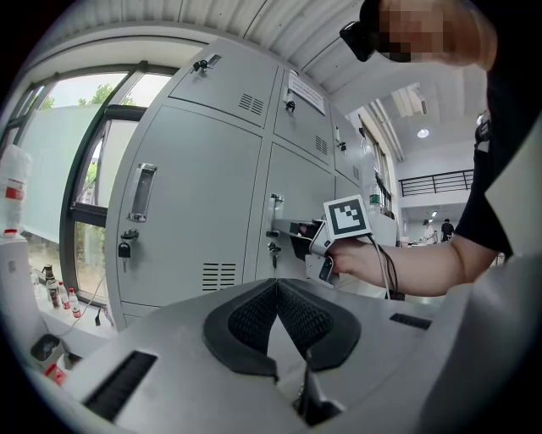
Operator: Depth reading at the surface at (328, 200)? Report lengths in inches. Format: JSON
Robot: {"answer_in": 16.9}
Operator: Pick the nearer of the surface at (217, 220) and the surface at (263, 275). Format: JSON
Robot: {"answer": "surface at (217, 220)"}
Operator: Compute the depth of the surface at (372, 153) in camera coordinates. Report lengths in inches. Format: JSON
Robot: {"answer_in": 34.7}
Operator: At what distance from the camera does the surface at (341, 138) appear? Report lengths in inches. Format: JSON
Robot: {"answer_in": 21.1}
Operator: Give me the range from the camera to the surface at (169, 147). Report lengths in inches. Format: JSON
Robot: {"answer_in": 7.6}
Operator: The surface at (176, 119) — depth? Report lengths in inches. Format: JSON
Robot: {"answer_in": 7.7}
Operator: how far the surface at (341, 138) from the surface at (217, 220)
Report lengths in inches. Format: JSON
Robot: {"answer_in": 26.4}
